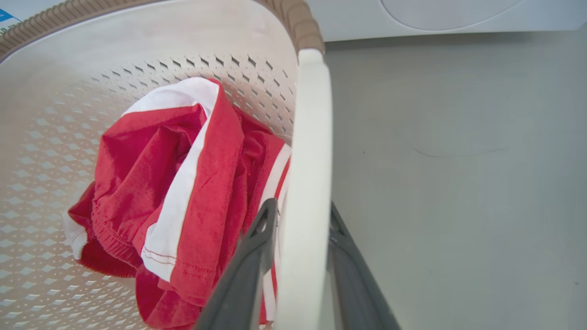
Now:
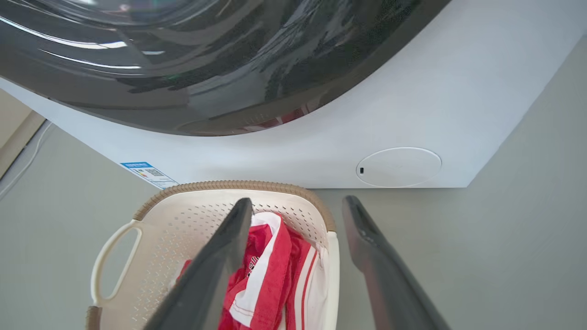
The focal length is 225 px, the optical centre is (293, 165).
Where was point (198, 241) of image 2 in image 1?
hidden
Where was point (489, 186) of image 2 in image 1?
out of view
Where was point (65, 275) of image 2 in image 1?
out of view
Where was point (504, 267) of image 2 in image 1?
out of view
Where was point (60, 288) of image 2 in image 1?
out of view
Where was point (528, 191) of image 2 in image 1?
out of view
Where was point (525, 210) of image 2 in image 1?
out of view
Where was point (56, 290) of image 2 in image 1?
out of view
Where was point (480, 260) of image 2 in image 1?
out of view
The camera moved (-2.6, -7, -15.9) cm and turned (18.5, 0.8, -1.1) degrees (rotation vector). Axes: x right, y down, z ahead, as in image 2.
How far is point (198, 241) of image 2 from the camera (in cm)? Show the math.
Same point in image 1: hidden, so can't triangulate
Depth ≈ 40.5 cm
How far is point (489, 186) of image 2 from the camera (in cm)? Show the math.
Same point in image 1: out of view, so can't triangulate
Depth ≈ 36.4 cm
